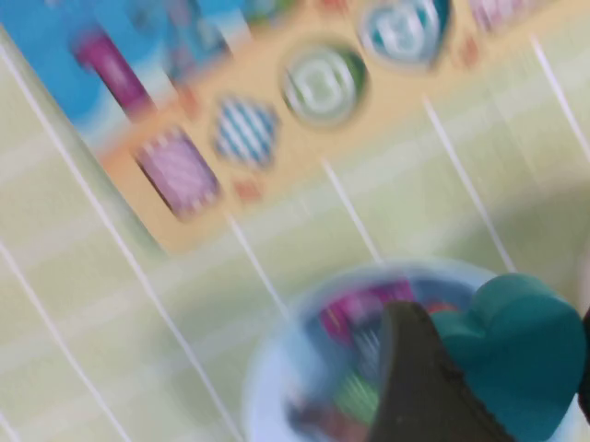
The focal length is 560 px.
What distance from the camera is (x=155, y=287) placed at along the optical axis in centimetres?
25.2

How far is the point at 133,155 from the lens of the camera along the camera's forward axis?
23.9 cm

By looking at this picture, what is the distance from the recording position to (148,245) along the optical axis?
249 mm

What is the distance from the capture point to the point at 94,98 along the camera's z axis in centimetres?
23.6

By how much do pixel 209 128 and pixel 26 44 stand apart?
83mm

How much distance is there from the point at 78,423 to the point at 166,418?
42 mm

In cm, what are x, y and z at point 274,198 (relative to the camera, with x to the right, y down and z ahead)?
(-1.0, -1.2, 24.1)

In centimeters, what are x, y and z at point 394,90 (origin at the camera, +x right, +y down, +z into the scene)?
(4.0, -5.5, 22.9)

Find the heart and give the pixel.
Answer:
(525,354)

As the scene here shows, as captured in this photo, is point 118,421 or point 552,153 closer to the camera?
point 552,153

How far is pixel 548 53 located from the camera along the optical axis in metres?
0.224

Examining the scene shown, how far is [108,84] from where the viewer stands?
23.5cm

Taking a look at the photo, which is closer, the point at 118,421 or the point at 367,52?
the point at 367,52

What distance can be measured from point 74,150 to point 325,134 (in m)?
0.109

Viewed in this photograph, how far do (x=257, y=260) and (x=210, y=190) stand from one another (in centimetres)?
3.7

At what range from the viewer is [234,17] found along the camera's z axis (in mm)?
227

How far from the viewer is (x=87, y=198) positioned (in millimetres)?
247
